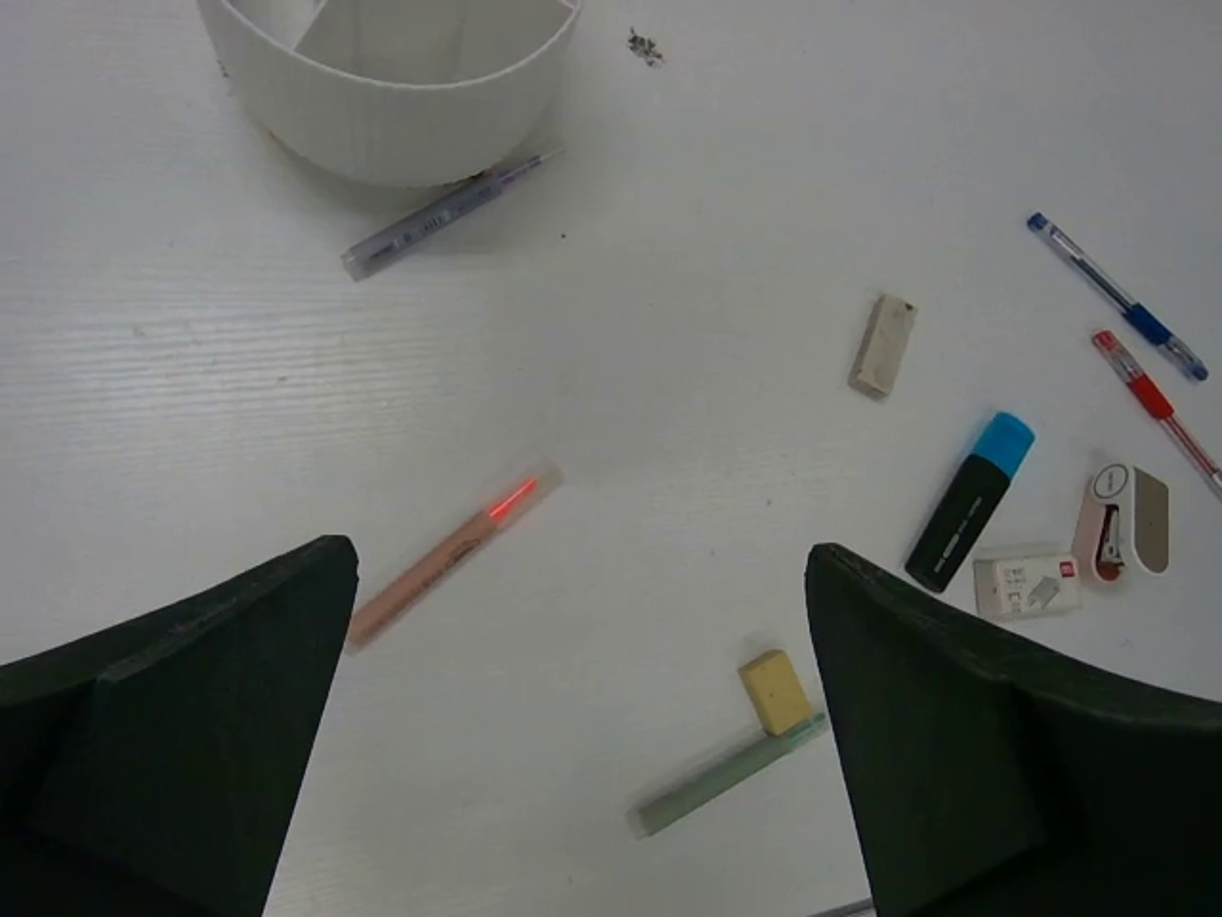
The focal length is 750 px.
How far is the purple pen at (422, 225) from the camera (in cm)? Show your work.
True size ~ 11.6 cm
Endpoints: (346, 270), (550, 151)
Size in pixels = sqrt((550 - 346)**2 + (270 - 151)**2) = 236 px
Depth = focal length * true size / size in pixels = 750 * 11.6 / 236 = 36.9 cm
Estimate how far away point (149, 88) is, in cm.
31.9
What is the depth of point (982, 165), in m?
0.436
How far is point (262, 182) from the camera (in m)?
0.326
